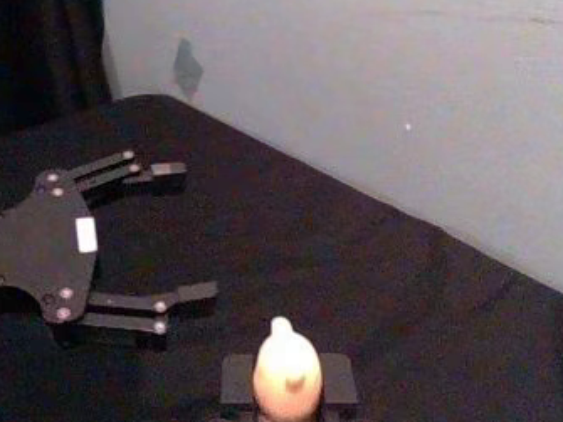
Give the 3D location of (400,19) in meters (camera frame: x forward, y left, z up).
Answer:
(0.480, -0.087, 0.141)

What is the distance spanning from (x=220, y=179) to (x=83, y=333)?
344 millimetres

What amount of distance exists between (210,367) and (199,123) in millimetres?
372

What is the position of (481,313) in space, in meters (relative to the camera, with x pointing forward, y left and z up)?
(0.440, -0.130, -0.066)

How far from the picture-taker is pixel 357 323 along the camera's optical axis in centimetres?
44.3

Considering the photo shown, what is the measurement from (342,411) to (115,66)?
0.85m

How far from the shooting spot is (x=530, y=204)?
0.46 meters

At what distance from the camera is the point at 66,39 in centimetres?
87.0

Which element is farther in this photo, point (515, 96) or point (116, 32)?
point (116, 32)

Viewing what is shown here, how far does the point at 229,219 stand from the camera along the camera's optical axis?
1.855 feet

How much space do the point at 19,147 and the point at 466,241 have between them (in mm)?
490

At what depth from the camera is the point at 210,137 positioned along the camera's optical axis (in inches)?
27.63

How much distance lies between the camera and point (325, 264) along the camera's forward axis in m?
0.50

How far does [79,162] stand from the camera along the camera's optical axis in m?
0.68

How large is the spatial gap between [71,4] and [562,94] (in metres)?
0.67

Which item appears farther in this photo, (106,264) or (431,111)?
(106,264)

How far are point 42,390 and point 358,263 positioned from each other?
9.19 inches

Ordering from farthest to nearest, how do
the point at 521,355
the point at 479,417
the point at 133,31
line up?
the point at 133,31
the point at 521,355
the point at 479,417

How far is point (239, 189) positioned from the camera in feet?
1.98

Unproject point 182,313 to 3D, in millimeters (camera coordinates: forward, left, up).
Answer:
(306, 46, -47)

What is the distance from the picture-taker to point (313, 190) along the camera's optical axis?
0.59 m

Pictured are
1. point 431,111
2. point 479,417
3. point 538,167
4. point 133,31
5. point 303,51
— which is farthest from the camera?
point 133,31

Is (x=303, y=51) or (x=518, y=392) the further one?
(x=303, y=51)
